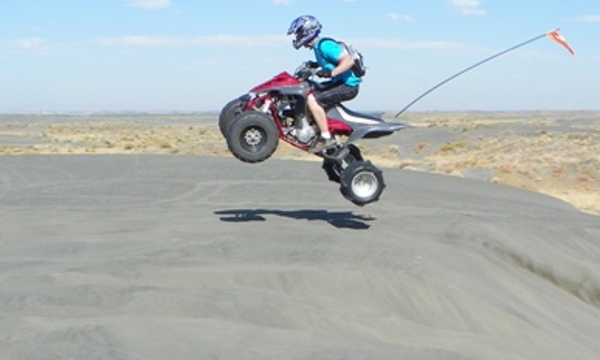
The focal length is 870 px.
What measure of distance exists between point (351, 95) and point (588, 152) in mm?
43869

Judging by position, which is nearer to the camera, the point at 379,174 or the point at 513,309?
the point at 513,309

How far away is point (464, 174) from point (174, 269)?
37.4 meters

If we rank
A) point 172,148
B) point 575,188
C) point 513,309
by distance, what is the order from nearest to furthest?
point 513,309
point 575,188
point 172,148

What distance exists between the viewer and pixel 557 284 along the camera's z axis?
11128mm

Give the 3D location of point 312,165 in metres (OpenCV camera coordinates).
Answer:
(0.44, -0.51, 29.99)

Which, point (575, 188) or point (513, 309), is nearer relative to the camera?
point (513, 309)

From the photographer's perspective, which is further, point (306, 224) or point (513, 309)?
point (306, 224)

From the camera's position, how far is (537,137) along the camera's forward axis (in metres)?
61.0

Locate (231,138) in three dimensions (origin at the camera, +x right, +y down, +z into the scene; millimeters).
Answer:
(-817, -501, 10646)

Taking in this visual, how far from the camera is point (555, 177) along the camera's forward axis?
44.6 metres

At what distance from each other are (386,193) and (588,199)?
17.4m

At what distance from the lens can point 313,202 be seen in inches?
791

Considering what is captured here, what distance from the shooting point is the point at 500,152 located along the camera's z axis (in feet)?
181

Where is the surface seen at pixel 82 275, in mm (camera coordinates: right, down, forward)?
(-2005, 882, 8405)

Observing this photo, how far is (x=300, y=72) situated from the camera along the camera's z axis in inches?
430

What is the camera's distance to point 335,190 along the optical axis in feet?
73.0

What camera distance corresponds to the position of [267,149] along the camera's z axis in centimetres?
1074

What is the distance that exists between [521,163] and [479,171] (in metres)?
4.46

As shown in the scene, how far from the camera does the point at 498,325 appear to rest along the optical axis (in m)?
8.10

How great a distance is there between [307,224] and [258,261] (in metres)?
3.06

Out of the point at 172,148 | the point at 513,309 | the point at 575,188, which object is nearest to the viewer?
the point at 513,309

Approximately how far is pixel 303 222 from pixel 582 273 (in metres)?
3.98
